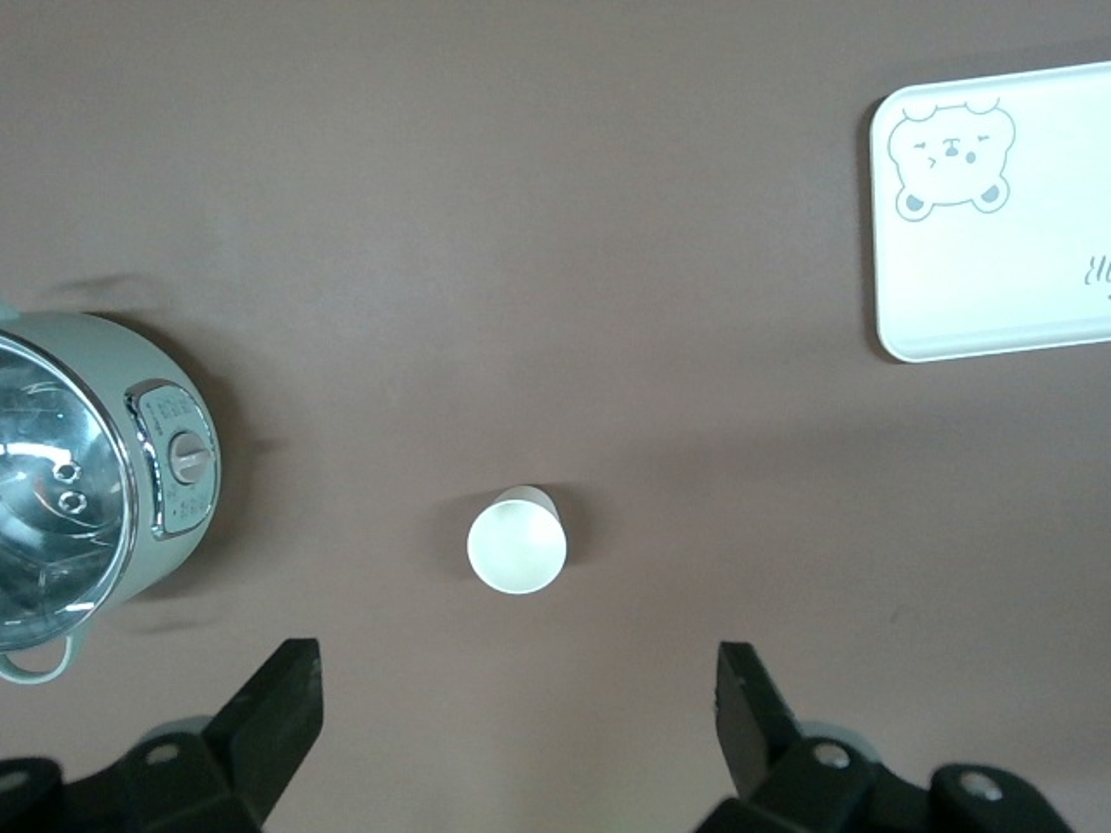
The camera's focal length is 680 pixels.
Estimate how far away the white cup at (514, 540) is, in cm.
51.2
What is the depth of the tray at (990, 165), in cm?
54.8
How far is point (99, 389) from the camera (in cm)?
46.4
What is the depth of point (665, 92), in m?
0.546
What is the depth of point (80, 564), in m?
0.550
